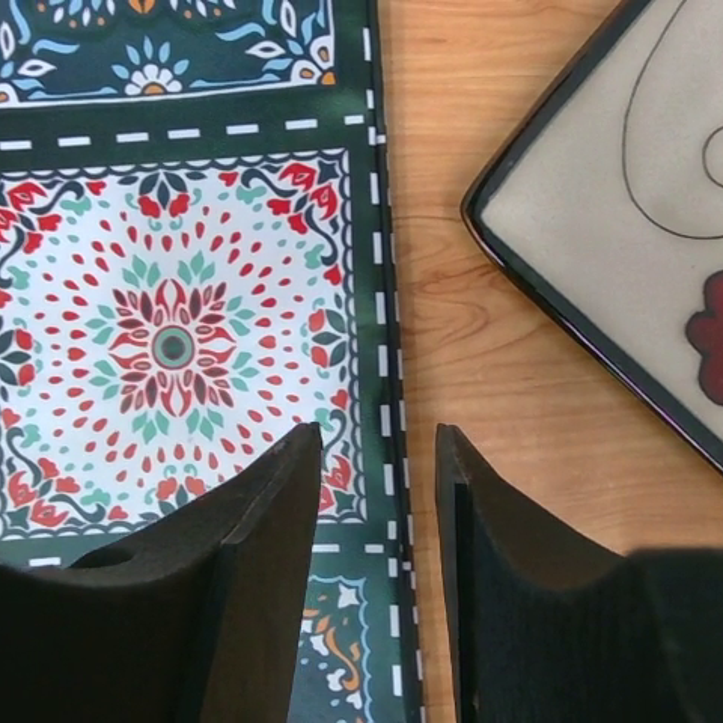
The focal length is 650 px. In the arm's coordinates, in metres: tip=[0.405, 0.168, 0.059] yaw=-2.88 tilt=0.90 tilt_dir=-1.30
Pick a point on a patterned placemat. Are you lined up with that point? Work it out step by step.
Patterned placemat: pixel (82, 271)
Going straight down, the gripper lands at: (382, 432)
Offset right in the image ≈ -0.085 m
Offset up in the image ≈ 0.046 m
Image right, in the arm's axes = (cos(yaw), sin(yaw)) = (cos(-2.88), sin(-2.88)) = (-0.966, -0.259)
Image up, in the arm's axes = (-sin(yaw), cos(yaw)) = (0.259, -0.966)
Move = offset right × image right + offset up × image up = -0.085 × (-0.966, -0.259) + 0.046 × (0.259, -0.966) = (0.094, -0.022) m
Goal = tip + move = (0.405, 0.168) + (0.094, -0.022) = (0.499, 0.146) m
Distance to move = √(0.094² + (-0.022)²) = 0.097 m
Lined up (within 0.02 m)? 0.097 ≥ 0.02, so no
